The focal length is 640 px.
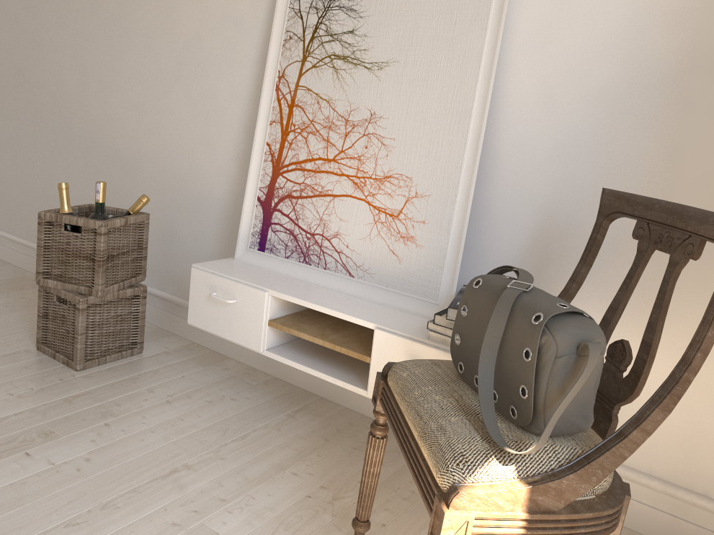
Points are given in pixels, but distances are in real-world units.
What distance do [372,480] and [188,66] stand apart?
178cm

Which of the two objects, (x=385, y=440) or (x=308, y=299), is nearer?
(x=385, y=440)

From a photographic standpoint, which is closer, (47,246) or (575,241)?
(575,241)

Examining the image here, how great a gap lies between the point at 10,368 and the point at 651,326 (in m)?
2.06

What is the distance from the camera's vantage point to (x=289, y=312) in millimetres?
2046

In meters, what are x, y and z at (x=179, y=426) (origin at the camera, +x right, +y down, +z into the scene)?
(-0.54, 0.48, 2.00)

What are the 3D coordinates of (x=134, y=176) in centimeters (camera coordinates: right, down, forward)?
(-98, -40, 279)

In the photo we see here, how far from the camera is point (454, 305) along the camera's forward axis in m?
1.61

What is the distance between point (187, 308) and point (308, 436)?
911 mm

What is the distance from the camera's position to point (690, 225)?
3.86 ft

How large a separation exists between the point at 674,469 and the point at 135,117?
2.38 m

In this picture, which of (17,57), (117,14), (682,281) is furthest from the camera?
(17,57)

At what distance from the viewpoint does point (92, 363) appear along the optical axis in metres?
2.33

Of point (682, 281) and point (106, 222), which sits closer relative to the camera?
point (682, 281)

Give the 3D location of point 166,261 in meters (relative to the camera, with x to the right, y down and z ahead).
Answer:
(-0.82, -0.03, 2.73)

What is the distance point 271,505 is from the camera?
167 centimetres

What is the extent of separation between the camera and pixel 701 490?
1635 millimetres

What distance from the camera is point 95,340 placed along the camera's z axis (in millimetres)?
2325

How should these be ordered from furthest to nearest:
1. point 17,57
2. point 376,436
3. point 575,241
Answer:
1. point 17,57
2. point 575,241
3. point 376,436

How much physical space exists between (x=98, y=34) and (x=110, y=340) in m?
1.42

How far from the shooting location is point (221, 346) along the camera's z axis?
2571 millimetres

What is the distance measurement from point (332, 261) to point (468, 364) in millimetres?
828

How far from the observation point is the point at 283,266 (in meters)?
2.14
